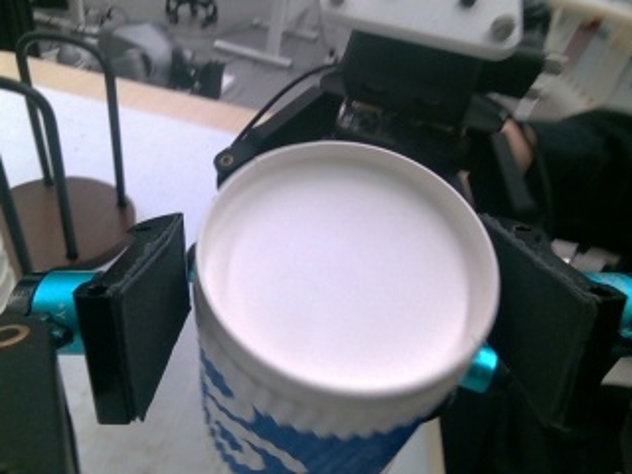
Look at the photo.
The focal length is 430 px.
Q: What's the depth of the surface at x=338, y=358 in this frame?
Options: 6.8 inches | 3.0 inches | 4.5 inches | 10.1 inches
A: 3.0 inches
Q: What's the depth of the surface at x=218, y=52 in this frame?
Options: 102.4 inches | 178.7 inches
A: 102.4 inches
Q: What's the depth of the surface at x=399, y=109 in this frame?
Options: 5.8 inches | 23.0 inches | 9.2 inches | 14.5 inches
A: 5.8 inches
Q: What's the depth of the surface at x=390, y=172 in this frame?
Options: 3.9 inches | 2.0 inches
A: 3.9 inches
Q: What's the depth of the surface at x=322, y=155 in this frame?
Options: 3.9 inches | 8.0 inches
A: 3.9 inches
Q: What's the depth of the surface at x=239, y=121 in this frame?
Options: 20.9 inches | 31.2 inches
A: 20.9 inches
